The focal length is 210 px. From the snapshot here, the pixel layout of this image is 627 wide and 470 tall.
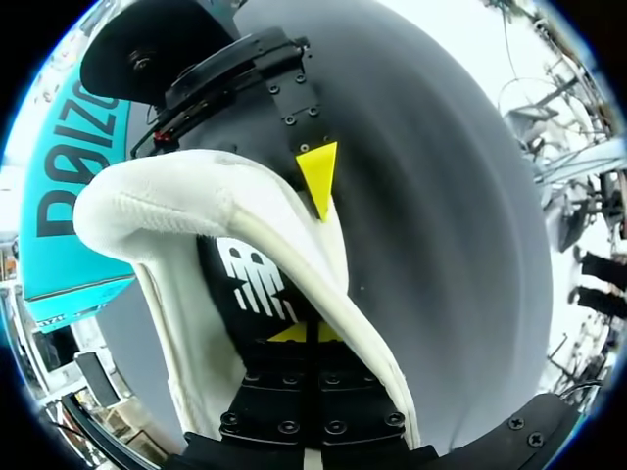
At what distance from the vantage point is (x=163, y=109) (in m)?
0.081

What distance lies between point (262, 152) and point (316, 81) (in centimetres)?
7.4

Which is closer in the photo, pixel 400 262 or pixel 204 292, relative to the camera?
pixel 204 292

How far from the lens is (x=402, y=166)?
124 millimetres

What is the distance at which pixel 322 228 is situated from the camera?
10.5 cm

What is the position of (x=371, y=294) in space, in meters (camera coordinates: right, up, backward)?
(0.038, -0.036, -0.131)

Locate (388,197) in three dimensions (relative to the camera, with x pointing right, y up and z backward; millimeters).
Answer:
(48, 28, -126)

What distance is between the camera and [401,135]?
0.123 metres

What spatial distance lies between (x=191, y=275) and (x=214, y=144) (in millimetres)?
114

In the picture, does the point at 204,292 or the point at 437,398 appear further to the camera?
the point at 437,398

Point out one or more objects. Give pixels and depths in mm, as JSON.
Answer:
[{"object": "insole", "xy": [256, 279], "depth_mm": 101}]

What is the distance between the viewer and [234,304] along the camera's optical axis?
0.335ft

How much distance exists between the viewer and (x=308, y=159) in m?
0.089

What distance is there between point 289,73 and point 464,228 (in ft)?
0.479

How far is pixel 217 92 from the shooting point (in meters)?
0.087

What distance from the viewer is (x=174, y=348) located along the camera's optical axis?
0.073m

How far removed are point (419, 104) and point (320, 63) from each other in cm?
8.9

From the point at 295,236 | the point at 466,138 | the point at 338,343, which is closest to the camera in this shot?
the point at 295,236
